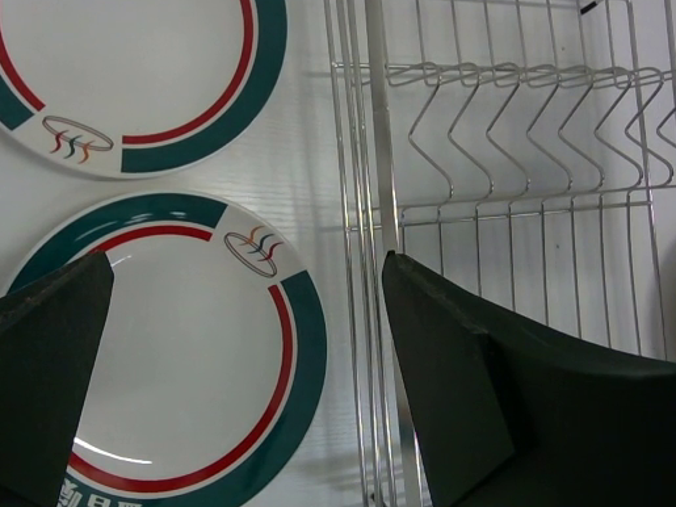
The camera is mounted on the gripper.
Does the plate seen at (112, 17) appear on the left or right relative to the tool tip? Left.
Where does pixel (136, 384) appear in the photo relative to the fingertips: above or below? Below.
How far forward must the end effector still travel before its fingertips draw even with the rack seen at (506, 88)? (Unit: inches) 9.7 in.
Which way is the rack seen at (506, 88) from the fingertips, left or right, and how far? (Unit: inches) Right by 7.8 in.
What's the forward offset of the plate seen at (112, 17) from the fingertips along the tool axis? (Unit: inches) 8.2 in.
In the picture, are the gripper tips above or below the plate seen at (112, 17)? Below.
